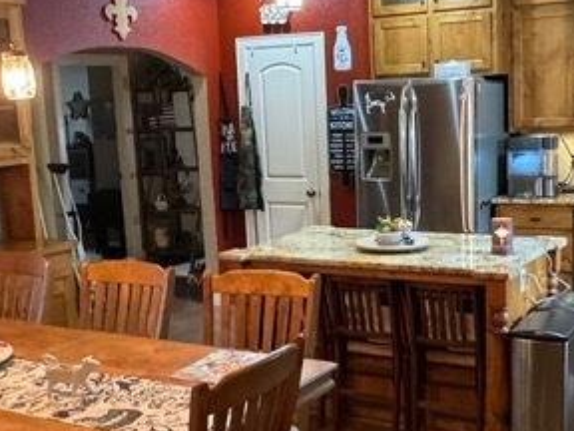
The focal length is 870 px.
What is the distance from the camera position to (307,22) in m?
6.46

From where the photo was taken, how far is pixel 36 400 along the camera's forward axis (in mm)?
2392

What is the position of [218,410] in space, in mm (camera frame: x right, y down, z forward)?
(-149, 424, 1895)

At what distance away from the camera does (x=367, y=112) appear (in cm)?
588

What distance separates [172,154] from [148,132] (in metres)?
0.31

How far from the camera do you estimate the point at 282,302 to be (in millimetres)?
3007

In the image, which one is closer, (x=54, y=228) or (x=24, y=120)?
(x=24, y=120)

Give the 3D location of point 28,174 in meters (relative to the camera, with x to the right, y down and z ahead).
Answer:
(-1.50, -0.24, 5.17)

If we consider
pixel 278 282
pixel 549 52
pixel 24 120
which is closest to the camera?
pixel 278 282

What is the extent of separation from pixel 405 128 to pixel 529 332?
2.43 metres

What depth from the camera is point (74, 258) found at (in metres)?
5.54

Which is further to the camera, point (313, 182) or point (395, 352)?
point (313, 182)

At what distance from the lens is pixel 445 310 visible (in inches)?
148

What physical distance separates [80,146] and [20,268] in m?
6.00

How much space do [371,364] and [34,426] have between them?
2.17 meters

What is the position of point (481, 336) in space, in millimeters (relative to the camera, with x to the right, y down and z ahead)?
(839, 520, 3698)

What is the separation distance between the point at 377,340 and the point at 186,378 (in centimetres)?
160

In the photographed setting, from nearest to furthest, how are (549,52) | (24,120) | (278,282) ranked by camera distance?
(278,282), (24,120), (549,52)

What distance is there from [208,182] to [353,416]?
3085mm

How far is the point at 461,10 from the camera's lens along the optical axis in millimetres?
5966

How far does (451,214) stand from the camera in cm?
568

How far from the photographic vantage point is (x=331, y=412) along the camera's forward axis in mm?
4219

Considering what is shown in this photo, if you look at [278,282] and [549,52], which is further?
[549,52]
